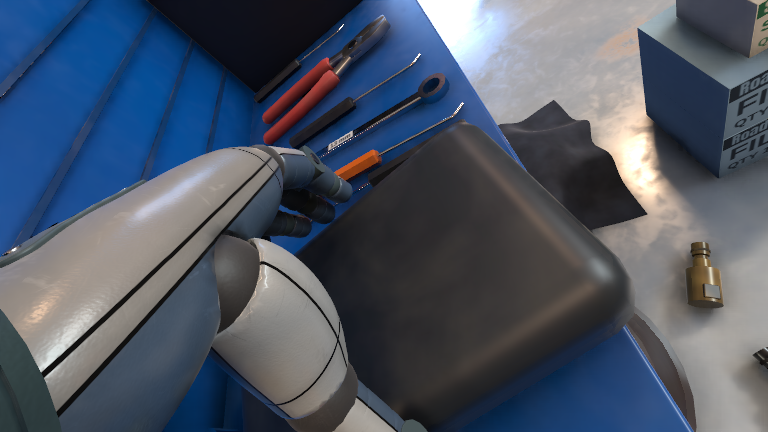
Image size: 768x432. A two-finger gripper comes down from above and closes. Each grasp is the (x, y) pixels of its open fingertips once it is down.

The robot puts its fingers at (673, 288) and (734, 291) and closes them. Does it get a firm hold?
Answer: Yes

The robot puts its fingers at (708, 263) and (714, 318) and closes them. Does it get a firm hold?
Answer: Yes

